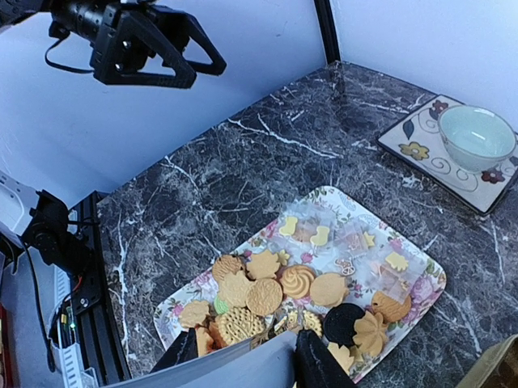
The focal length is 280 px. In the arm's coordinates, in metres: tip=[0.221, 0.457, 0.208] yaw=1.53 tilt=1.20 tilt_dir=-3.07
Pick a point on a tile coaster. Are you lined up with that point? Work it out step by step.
Tile coaster: pixel (414, 141)
Going straight down, the gripper lands at: (309, 374)
Gap right in the picture ≈ 0.214 m
Gap up in the picture ≈ 0.296 m
Picture right, in the arm's axes = (cos(yaw), sin(yaw)) = (cos(1.53), sin(1.53)) = (0.041, 0.999)
Picture up, in the arm's axes = (-sin(yaw), cos(yaw)) = (-0.999, 0.041)
Move = gap right × picture right + gap up × picture up = 0.214 × (0.041, 0.999) + 0.296 × (-0.999, 0.041) = (-0.287, 0.226) m
New position = tip + move = (0.221, 0.457) + (-0.287, 0.226) = (-0.066, 0.683) m
Distance to move = √((-0.287)² + 0.226²) = 0.365 m
Lined up (within 0.02 m)? 0.365 ≥ 0.02, so no
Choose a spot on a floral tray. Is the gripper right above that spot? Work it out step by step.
Floral tray: pixel (430, 284)
Going straight down, the gripper lands at: (309, 374)
Gap right in the picture ≈ 0.145 m
Gap up in the picture ≈ 0.069 m
Picture right, in the arm's axes = (cos(yaw), sin(yaw)) = (cos(1.53), sin(1.53)) = (0.041, 0.999)
Picture up, in the arm's axes = (-sin(yaw), cos(yaw)) = (-0.999, 0.041)
Move = gap right × picture right + gap up × picture up = 0.145 × (0.041, 0.999) + 0.069 × (-0.999, 0.041) = (-0.063, 0.148) m
New position = tip + move = (0.221, 0.457) + (-0.063, 0.148) = (0.158, 0.605) m
Distance to move = √((-0.063)² + 0.148²) = 0.161 m
Lined up (within 0.02 m)? 0.161 ≥ 0.02, so no
